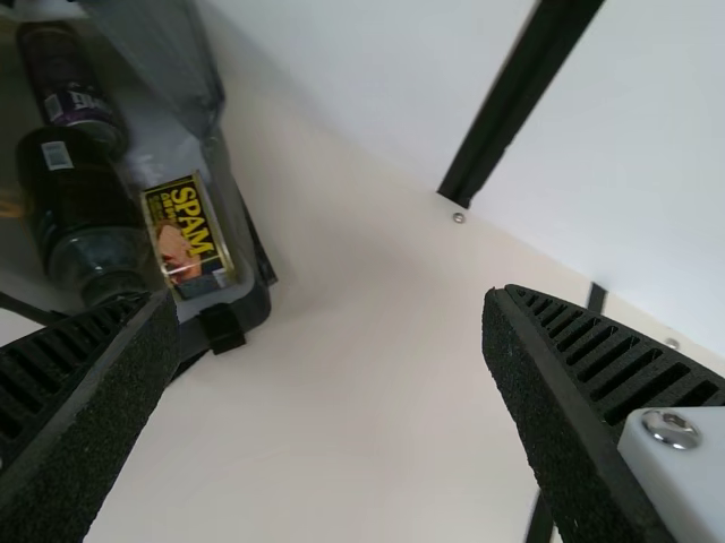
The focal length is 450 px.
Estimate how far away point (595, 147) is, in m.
0.38
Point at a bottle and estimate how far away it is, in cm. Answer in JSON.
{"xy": [84, 220], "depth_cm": 30.1}
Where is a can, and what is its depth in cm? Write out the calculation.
Location: (71, 98)
Edges: (39, 106), (97, 77)
Span in pixels = sqrt((97 - 39)^2 + (106 - 77)^2) = 65 px
True span ≈ 5.5 cm
Distance = focal length * true span / span in pixels = 450 * 5.5 / 65 = 38.1 cm
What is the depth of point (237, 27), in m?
0.47
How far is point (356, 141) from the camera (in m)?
0.50
